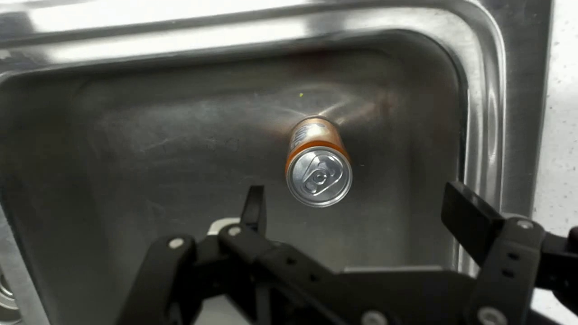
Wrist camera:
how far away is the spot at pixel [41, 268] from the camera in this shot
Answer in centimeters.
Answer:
Seen from the camera, the spot at pixel [41, 268] lies at a depth of 28.0 centimeters.
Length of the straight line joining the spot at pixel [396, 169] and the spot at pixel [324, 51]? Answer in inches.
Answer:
Taking depth into account, the spot at pixel [396, 169] and the spot at pixel [324, 51] are 5.7 inches apart.
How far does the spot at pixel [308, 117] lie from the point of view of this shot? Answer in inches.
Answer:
In camera coordinates, the spot at pixel [308, 117] has a depth of 13.7 inches.
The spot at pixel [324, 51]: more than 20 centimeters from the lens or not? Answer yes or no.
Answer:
yes
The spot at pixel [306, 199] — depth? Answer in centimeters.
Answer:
The camera sees the spot at pixel [306, 199] at a depth of 28.9 centimeters.
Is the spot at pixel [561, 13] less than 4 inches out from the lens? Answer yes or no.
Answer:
no
